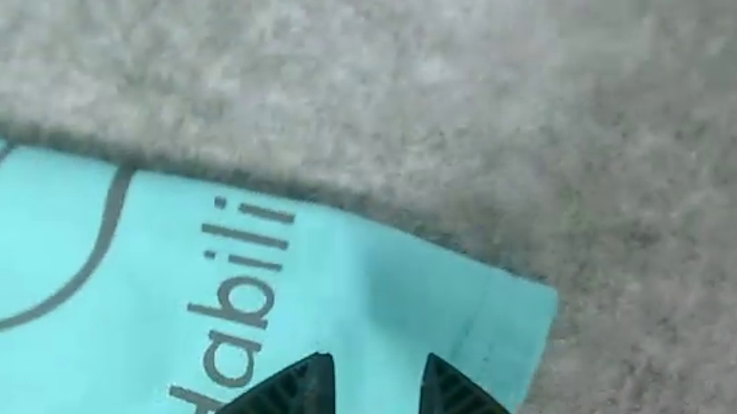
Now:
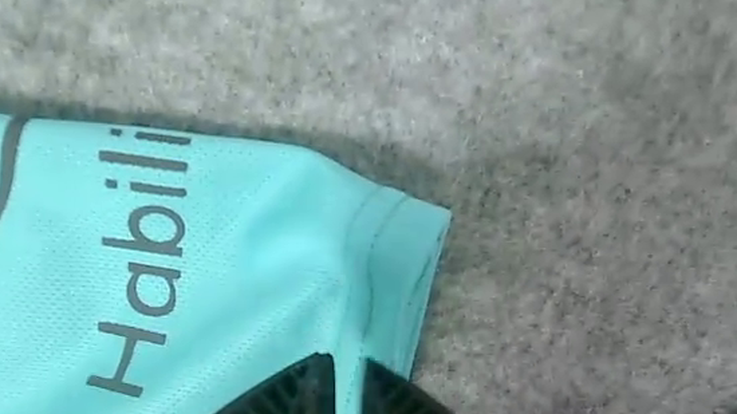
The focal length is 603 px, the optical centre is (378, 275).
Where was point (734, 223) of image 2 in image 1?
out of view
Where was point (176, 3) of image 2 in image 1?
[292, 52]
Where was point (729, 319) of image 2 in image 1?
out of view
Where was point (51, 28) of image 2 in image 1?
[161, 68]
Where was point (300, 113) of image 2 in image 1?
[405, 172]
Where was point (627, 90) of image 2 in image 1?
[733, 176]
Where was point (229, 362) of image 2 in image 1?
out of view
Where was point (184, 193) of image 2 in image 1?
[285, 249]
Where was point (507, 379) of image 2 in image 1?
out of view
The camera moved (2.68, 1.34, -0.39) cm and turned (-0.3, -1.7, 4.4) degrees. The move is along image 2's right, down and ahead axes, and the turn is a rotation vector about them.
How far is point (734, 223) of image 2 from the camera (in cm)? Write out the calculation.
Match in image 1: out of view, so can't triangulate
Depth by eye ≈ 15.6 cm
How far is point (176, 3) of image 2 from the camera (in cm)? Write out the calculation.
Match in image 1: (292, 52)
Lens distortion: small
With the camera's turn undone = (292, 52) rotated by (0.3, 1.7, -4.4) degrees = (293, 56)
Shift in x = 293 - 176 = 117 px
Pixels from centre = 293 - 378 = -85 px
Depth = (focal length * move right - pixels from centre * move ahead) / shift = (603 * 2.68 - (-85) * (-0.39)) / 117 = (1616.04 - 33.15) / 117 = 1582.89 / 117 = 13.5 cm
